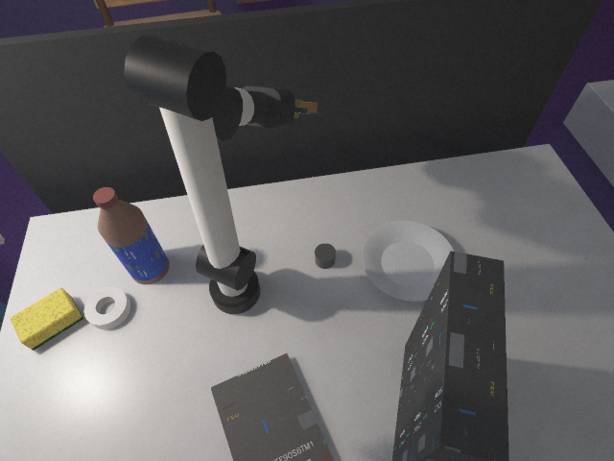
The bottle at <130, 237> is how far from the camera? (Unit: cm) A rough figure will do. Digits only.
64
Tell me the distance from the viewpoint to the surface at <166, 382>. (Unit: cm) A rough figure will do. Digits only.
65
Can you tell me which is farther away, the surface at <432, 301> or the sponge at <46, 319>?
sponge at <46, 319>
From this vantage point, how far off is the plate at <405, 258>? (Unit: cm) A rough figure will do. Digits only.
76
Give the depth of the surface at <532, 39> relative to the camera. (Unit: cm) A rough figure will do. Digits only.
80
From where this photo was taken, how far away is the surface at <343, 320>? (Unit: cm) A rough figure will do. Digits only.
70
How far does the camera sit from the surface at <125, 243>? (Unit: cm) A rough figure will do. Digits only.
64
